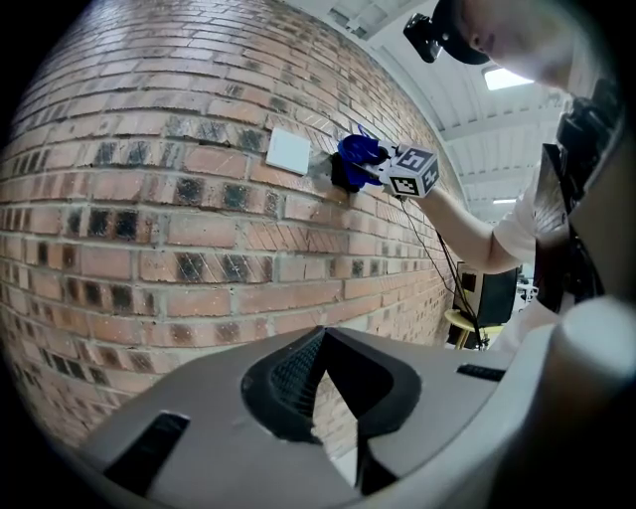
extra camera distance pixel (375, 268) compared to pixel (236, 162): 227 mm.
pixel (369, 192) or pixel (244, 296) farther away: Pixel (369, 192).
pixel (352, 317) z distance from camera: 404 mm.
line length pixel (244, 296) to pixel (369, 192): 422 mm.
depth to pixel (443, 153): 1170 mm.
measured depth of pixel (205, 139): 186 mm.
